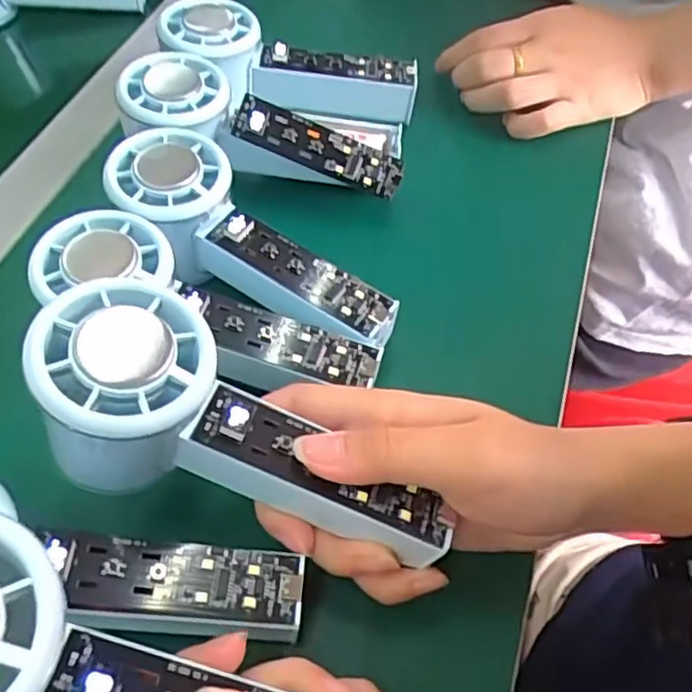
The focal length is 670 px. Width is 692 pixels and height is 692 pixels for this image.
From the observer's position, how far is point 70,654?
17.5cm

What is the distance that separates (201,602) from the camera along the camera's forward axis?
0.747ft

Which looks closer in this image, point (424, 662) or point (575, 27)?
point (424, 662)

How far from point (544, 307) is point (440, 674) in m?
0.32

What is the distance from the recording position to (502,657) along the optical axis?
0.861ft

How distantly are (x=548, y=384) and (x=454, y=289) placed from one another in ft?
0.39

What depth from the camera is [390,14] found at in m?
0.58

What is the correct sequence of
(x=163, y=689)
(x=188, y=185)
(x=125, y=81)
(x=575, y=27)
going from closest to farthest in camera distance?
(x=163, y=689) → (x=188, y=185) → (x=125, y=81) → (x=575, y=27)

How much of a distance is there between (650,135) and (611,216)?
2.34 inches

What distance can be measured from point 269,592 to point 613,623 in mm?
243

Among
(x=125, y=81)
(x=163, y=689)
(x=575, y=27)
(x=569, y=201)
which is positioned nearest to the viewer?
(x=163, y=689)

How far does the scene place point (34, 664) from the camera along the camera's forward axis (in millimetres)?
158

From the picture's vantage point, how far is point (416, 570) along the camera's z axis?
0.24 metres

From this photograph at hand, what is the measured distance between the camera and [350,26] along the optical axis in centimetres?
61.8

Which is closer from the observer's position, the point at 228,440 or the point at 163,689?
the point at 163,689

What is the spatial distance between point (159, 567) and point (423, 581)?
0.303 feet

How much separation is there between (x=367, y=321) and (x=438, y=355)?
0.819 ft

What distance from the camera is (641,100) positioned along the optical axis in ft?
1.41

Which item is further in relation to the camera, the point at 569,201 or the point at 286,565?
the point at 569,201

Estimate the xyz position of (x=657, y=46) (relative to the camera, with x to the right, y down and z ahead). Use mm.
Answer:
(189, -181, 408)

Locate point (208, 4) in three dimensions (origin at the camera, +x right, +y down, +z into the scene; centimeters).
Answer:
(-7.9, -19.7, 38.8)

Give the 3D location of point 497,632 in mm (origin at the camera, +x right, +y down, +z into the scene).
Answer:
(59, 112, 264)

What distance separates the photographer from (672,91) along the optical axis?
421 millimetres
